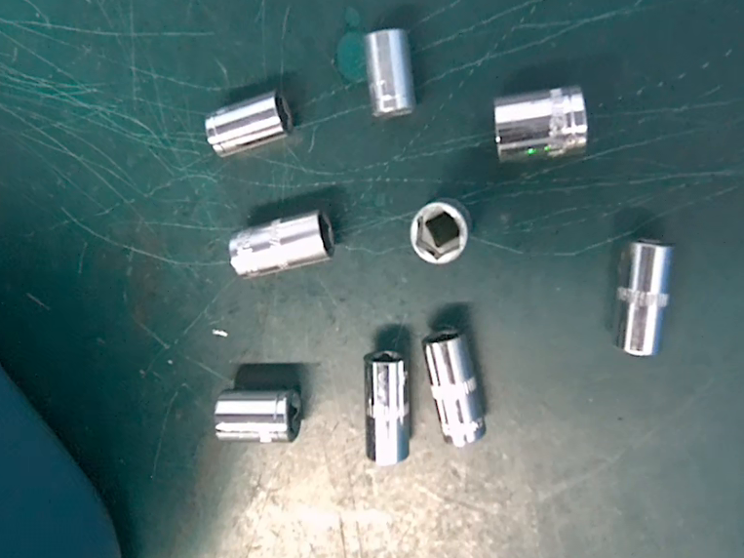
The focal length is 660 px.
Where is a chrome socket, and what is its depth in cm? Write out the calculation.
Pixel: (282, 246)
Edge pixels: (229, 257), (331, 233)
Size in pixels = √((331 - 229)² + (257 - 233)²) = 105 px
Actual size ≈ 2.8 cm
Distance = focal length × actual size / size in pixels = 660 × 2.8 / 105 = 17.6 cm
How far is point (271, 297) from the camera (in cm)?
18.7
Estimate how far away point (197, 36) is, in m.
0.182
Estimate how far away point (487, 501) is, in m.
0.181
